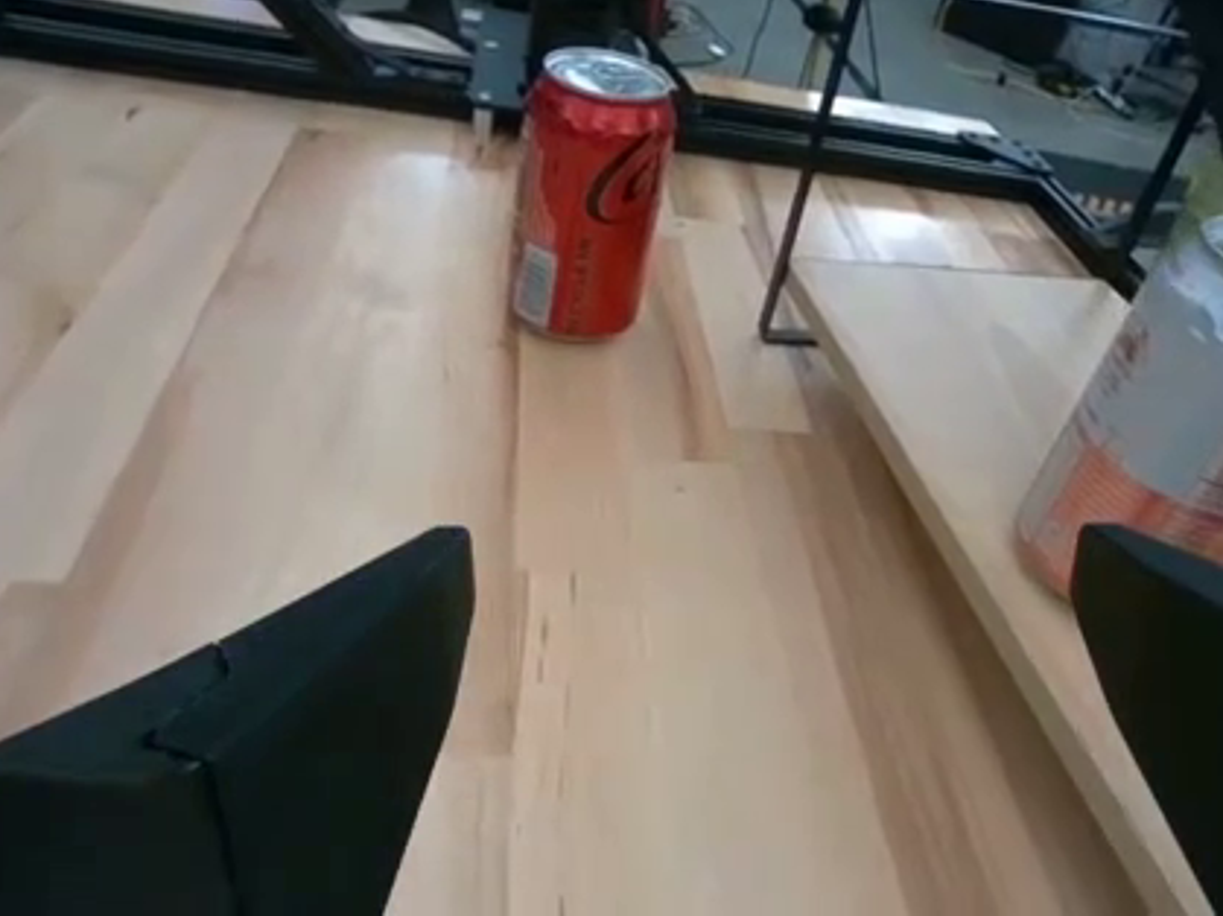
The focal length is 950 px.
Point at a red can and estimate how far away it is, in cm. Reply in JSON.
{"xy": [602, 115], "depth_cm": 38.5}
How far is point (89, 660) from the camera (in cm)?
27.2
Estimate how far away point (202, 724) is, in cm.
6.1
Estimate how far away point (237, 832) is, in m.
0.062
